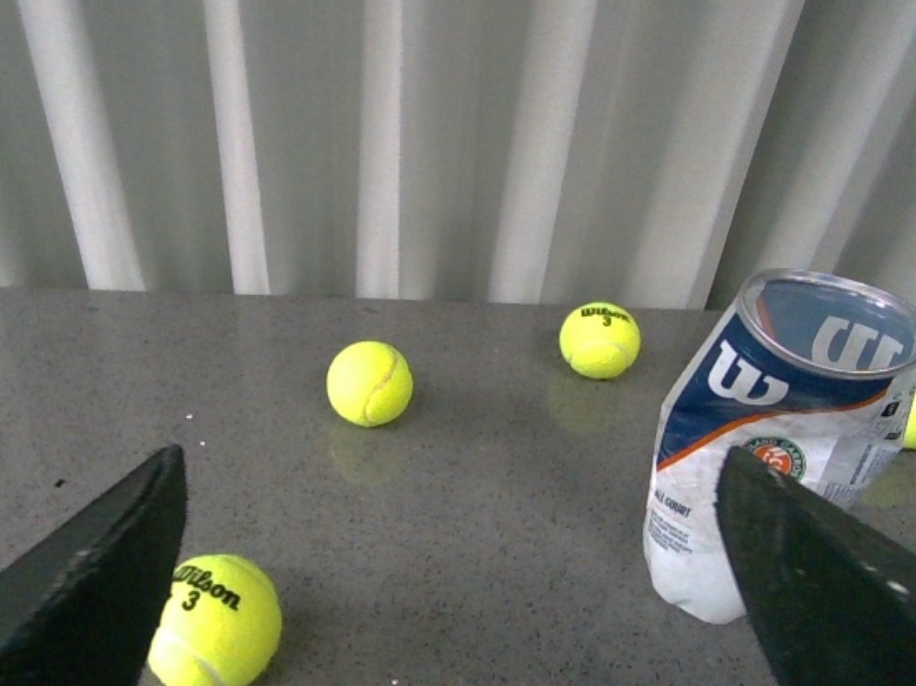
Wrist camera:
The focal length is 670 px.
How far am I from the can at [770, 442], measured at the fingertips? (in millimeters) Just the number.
285
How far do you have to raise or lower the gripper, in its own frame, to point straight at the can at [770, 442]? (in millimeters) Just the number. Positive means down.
137
